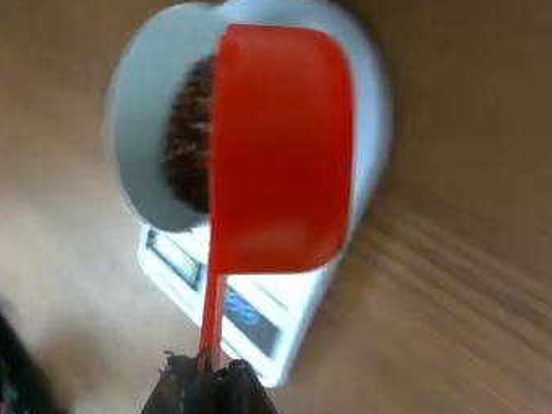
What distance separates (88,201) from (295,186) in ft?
1.37

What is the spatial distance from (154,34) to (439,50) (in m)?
0.15

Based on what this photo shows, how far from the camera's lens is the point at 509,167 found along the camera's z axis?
25.1 cm

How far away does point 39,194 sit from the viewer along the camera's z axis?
1.814 feet

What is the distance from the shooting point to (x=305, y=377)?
328 millimetres

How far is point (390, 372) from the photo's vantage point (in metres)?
0.29

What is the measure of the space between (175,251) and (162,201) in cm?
8.4

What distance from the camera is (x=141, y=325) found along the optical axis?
436 mm

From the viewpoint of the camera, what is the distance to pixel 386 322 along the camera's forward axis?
29.2cm

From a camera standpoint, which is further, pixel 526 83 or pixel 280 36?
pixel 526 83

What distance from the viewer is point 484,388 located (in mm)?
260

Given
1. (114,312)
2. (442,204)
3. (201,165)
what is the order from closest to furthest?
(442,204)
(201,165)
(114,312)

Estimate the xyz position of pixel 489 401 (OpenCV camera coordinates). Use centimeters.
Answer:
(9.9, 9.1, 25.9)

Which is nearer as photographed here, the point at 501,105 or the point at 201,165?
the point at 501,105

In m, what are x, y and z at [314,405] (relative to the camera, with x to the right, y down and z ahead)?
(0.022, 0.119, 0.323)

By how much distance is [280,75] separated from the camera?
113 millimetres

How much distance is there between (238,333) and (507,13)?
231 mm

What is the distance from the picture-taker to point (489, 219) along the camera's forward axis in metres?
0.26

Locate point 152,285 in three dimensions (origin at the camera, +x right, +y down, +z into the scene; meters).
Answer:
(-0.102, 0.064, 0.424)

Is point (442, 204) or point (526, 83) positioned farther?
point (442, 204)

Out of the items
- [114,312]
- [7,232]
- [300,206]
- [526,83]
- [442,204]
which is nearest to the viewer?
[300,206]

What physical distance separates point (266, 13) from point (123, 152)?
11.7cm

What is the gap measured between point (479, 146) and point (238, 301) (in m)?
0.17
